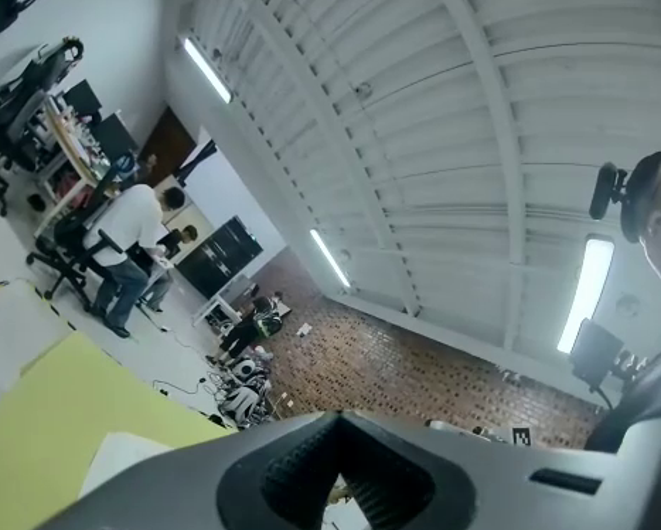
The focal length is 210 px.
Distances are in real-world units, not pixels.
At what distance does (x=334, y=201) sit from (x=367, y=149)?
1.068m

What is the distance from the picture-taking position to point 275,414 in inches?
114.30

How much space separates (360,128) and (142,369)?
2973mm

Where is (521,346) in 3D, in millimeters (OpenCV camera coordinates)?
(2332, 895, 1939)

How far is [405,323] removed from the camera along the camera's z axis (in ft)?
10.591

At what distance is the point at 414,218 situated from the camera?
7.606 feet

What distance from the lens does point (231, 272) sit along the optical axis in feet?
27.245

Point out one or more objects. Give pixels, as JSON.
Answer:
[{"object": "white page", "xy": [122, 457]}]

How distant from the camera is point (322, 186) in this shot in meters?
3.101

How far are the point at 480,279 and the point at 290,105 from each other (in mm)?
3029

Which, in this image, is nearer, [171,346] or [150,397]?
[150,397]

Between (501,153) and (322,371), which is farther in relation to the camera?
(322,371)

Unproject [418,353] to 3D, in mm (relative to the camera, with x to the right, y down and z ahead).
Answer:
(1229, 1205, 2670)

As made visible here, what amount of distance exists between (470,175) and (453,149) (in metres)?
0.249

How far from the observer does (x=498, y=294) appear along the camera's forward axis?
1990mm

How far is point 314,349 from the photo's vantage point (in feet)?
12.230

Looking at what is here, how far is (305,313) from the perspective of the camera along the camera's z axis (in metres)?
4.785
